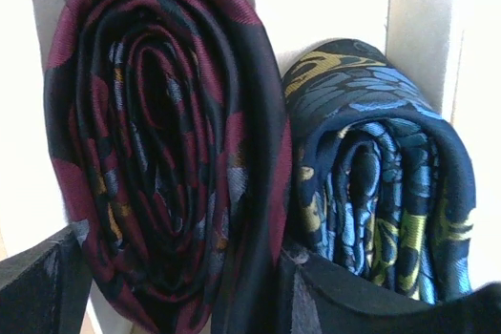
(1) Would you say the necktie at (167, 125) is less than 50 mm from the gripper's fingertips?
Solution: Yes
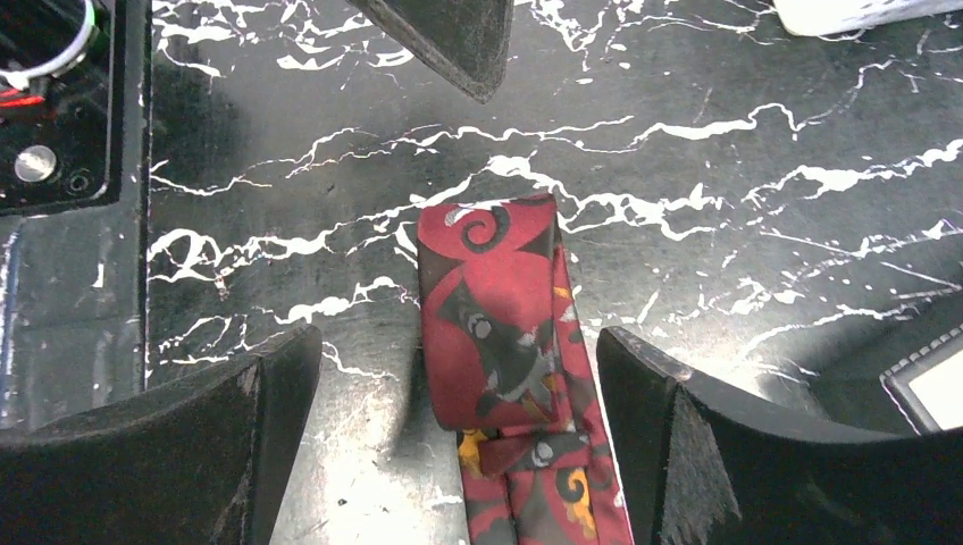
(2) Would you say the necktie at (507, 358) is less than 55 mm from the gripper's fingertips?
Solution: Yes
